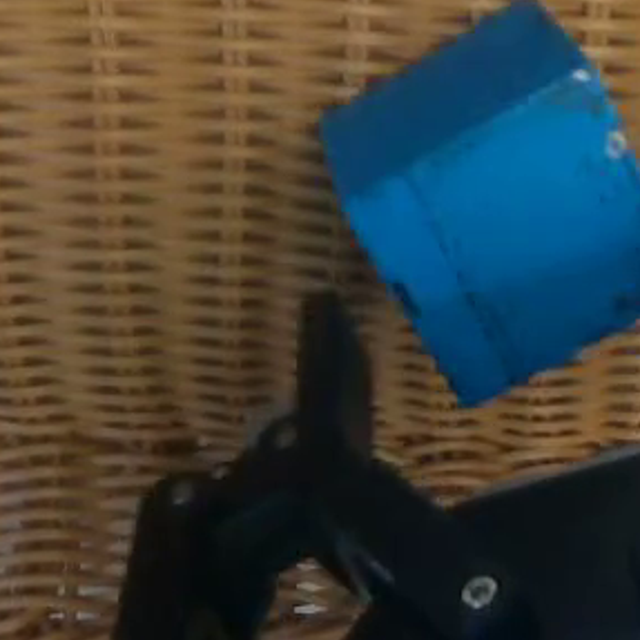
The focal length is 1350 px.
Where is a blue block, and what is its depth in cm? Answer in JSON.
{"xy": [491, 186], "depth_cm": 24.0}
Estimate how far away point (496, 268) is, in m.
0.248
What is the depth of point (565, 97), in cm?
23.3
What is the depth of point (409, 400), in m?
0.328
